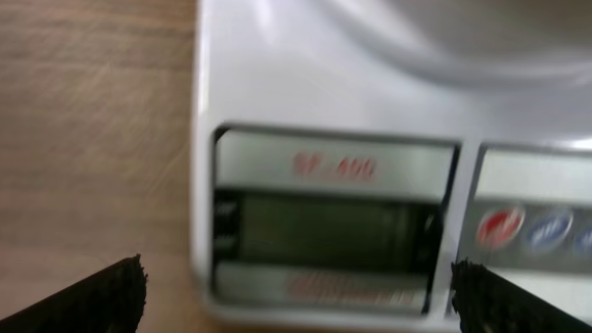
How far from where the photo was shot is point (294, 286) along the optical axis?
0.329 ft

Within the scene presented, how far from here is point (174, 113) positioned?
112mm

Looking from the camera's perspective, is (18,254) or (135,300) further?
(18,254)

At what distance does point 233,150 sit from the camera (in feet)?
0.298

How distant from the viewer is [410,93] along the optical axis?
0.087 m

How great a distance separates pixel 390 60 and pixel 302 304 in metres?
0.075

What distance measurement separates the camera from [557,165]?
9.0 centimetres

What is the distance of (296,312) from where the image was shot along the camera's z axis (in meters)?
0.102

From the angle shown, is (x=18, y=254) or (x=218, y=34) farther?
(x=18, y=254)

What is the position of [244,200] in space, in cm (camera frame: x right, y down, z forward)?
(-1.4, 1.0, 9.4)

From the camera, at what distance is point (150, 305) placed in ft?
0.395

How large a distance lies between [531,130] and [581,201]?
0.089ft

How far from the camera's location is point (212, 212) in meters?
0.095

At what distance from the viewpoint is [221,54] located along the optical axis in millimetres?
87

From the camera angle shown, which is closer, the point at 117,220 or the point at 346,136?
the point at 346,136

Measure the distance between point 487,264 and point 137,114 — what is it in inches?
4.78

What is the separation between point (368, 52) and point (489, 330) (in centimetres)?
7.7

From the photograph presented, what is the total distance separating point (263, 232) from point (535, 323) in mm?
67

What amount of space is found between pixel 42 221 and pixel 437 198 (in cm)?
13.1

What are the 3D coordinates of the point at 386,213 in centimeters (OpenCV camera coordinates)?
(2.6, 1.4, 9.4)

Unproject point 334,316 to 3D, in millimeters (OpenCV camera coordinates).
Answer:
(12, 46, 103)
